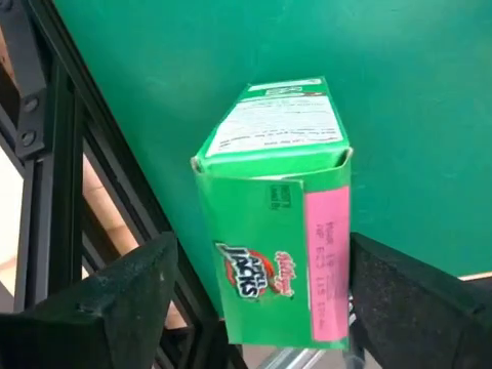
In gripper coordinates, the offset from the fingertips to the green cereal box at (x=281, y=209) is 0 cm to the right, 2 cm up and 2 cm back.
